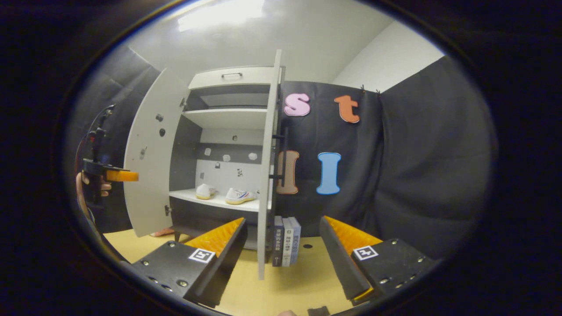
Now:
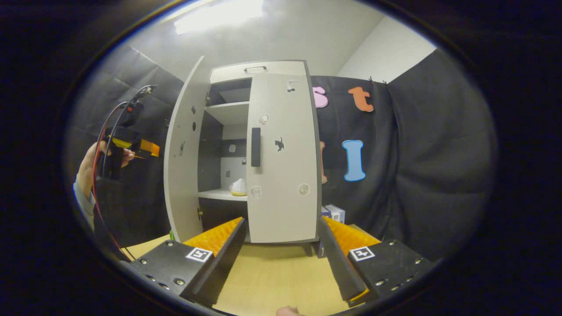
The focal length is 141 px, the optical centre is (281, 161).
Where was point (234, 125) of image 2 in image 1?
[212, 129]
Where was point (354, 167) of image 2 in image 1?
[328, 181]
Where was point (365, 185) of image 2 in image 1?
[338, 200]
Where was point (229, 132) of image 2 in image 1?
[207, 136]
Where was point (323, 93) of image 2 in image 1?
[306, 100]
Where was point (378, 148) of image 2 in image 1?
[358, 162]
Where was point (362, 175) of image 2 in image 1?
[336, 189]
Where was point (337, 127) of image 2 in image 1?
[316, 137]
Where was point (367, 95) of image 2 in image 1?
[354, 104]
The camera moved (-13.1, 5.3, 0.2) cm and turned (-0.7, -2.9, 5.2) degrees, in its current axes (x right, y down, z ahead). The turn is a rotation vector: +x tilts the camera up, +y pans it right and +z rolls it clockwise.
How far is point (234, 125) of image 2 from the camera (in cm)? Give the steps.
In image 1: (212, 129)
Lens distortion: too large to triangulate
Estimated depth ≈ 85.1 cm
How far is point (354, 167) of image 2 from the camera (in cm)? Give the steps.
In image 1: (328, 181)
Lens distortion: too large to triangulate
Estimated depth ≈ 86.6 cm
